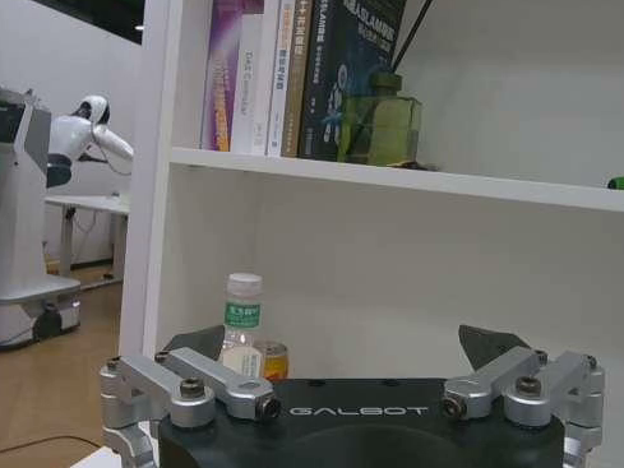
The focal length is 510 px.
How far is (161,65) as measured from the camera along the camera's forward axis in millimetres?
829

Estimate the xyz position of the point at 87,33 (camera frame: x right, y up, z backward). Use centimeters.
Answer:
(-197.3, 176.3, -433.5)

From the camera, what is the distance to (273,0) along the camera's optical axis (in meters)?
0.576

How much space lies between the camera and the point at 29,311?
8.890ft

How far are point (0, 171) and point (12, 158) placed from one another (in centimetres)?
9.5

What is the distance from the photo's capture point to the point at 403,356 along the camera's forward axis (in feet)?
2.449

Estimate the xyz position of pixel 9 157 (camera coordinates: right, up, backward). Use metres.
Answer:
(-1.533, 0.390, -2.522)

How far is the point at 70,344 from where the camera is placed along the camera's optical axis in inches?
110.76

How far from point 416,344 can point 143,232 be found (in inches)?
19.89

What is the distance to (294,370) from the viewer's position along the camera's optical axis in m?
0.810

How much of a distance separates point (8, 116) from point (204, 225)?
2.418 m

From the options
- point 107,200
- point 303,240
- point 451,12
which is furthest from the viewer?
point 107,200

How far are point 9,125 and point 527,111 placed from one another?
8.668ft

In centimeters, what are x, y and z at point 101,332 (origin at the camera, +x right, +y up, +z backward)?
(-127.9, -59.5, -306.0)

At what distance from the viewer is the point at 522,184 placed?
449 mm

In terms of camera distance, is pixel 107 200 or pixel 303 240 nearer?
pixel 303 240

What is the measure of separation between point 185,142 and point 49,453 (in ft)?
5.609

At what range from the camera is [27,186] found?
8.578 ft

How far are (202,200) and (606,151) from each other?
1.721 feet

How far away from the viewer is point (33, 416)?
2.053m

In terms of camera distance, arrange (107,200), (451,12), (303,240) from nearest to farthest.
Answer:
(451,12) → (303,240) → (107,200)

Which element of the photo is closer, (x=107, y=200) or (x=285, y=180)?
(x=285, y=180)

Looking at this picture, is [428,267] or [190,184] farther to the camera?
[428,267]
